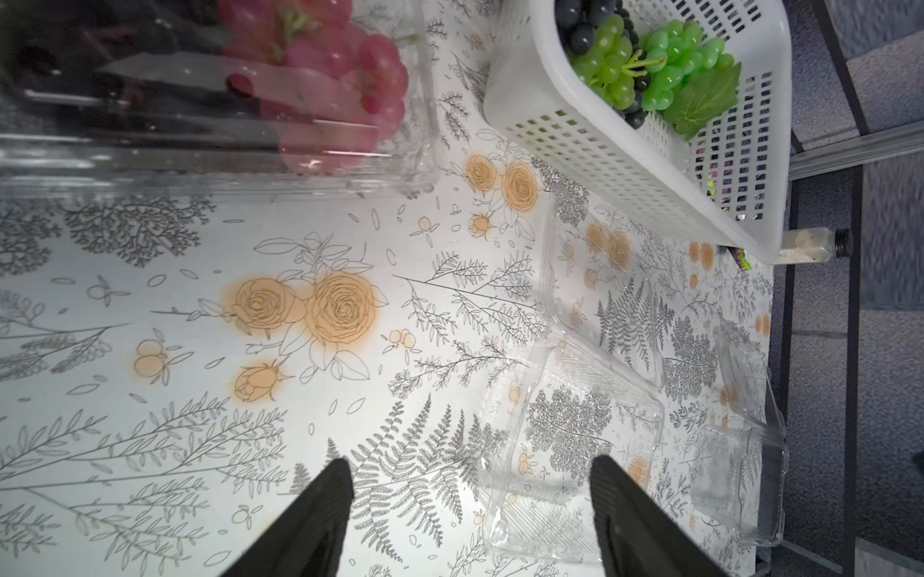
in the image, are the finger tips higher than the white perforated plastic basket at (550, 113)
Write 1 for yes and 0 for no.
0.
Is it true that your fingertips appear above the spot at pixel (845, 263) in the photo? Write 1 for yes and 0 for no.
0.
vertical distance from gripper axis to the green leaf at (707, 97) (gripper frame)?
Estimate: 10.0 cm up.
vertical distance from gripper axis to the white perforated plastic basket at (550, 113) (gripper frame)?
Estimate: 8.7 cm up.
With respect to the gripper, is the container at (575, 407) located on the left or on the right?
Easy: right.
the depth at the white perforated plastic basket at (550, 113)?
That's 20.0 cm.
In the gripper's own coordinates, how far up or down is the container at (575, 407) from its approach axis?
Shift 14.9 cm down.
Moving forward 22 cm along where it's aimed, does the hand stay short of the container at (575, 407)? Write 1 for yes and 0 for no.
0
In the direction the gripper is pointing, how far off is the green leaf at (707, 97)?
Still 32.8 cm.
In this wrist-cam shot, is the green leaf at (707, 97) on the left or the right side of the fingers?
Hmm, right.
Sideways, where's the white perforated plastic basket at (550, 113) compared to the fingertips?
5.1 cm right.
